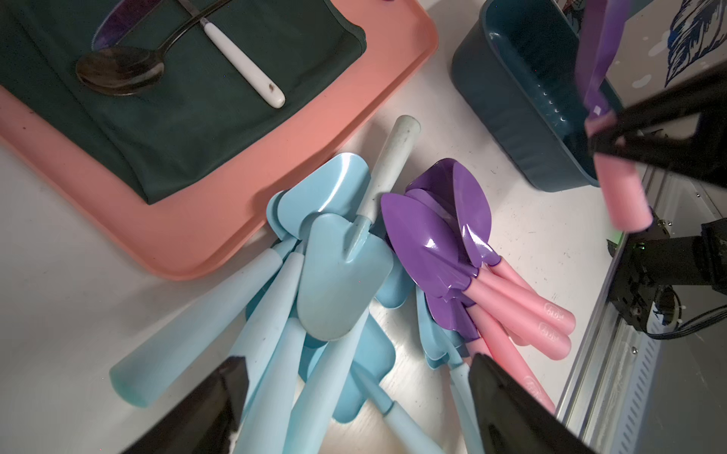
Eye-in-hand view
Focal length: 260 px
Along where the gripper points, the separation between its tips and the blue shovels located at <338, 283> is 9 cm.
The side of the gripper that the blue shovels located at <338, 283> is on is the left.
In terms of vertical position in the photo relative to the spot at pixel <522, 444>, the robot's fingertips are further up.
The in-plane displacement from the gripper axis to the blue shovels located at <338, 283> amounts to 2 cm left and 4 cm down.
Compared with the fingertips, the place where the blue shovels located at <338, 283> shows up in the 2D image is higher.
